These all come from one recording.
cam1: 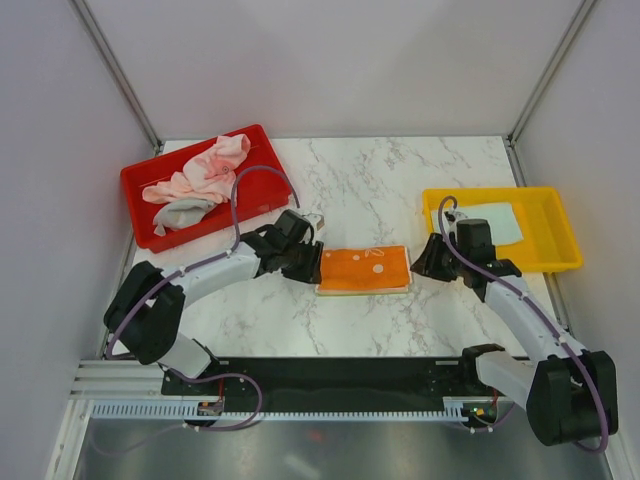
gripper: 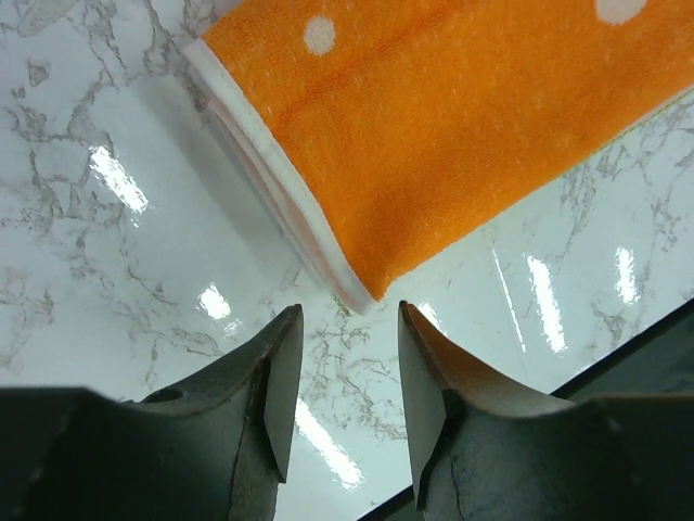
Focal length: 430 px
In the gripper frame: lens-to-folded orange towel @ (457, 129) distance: 168 mm
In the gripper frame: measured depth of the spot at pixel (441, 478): 76 mm
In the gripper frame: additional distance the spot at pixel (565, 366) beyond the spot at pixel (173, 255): 111 mm
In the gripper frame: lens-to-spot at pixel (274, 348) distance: 101 mm
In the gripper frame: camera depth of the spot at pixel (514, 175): 179 mm
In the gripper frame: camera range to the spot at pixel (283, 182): 150 mm
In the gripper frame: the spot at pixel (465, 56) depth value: 160 mm
